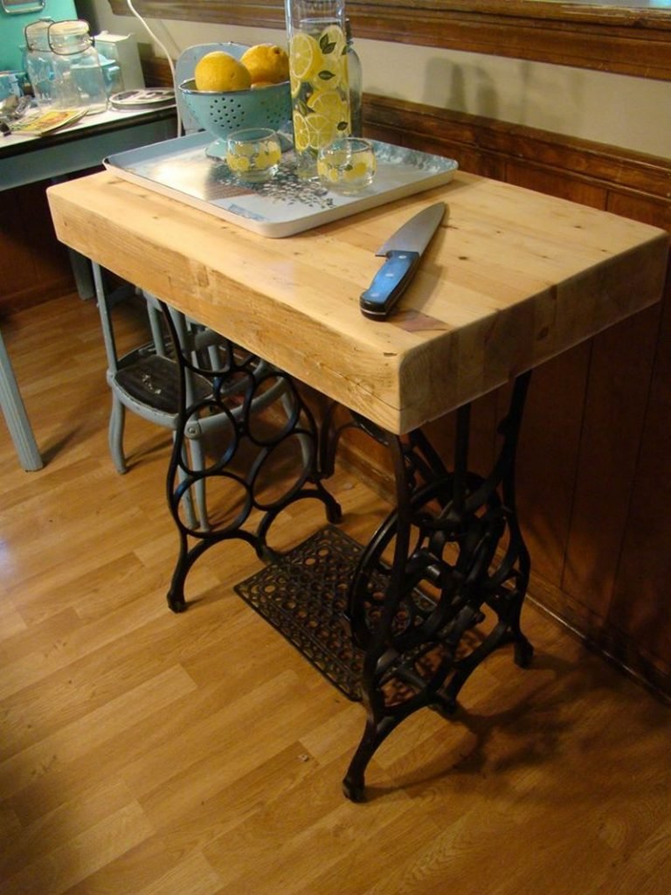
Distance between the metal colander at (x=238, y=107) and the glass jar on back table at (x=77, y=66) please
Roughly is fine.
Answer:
3 feet
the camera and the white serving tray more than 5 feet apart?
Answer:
Yes
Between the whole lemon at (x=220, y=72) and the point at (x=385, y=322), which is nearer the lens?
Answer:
The point at (x=385, y=322)
